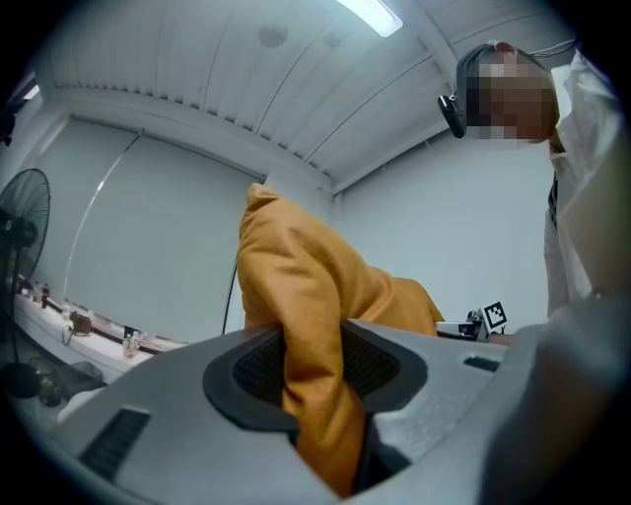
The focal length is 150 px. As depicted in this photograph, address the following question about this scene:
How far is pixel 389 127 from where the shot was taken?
1.223 metres

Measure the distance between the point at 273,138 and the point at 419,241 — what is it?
1932 mm

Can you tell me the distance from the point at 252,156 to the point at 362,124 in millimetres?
1278

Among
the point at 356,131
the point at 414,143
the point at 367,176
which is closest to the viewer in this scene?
the point at 414,143

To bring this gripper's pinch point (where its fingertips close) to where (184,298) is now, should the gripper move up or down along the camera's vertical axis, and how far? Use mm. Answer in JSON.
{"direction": "down", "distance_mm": 389}

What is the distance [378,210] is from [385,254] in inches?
20.84

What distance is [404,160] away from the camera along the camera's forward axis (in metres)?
1.401

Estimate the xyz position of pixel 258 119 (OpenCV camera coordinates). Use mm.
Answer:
(-611, -1442, 1320)

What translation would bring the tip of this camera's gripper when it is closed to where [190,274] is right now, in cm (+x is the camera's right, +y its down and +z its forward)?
(-109.5, 18.8, 98.9)

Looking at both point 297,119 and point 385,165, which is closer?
point 297,119

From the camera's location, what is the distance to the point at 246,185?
62.97 inches

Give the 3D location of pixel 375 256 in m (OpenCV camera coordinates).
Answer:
(0.612, 0.092, 1.406)

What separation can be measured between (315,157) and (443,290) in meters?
1.972

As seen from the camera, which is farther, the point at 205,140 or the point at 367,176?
the point at 367,176

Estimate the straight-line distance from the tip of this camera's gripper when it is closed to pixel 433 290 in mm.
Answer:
1193

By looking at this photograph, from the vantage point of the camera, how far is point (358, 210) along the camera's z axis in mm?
1780

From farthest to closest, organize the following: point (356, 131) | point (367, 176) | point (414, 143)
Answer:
1. point (367, 176)
2. point (356, 131)
3. point (414, 143)

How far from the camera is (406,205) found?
1.270m

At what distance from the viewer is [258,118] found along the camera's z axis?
1.309 m

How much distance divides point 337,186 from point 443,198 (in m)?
1.326

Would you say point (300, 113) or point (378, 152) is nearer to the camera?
point (300, 113)

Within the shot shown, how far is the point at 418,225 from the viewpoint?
1132mm

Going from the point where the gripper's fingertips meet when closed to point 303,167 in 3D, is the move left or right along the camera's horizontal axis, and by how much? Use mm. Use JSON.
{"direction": "left", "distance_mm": 138}

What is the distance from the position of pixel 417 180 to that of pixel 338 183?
103.4cm

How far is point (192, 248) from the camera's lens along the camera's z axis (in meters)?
1.156

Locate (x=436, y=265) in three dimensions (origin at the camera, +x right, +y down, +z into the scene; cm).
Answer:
(92.0, 13.7, 92.6)

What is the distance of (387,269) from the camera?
125.4 cm
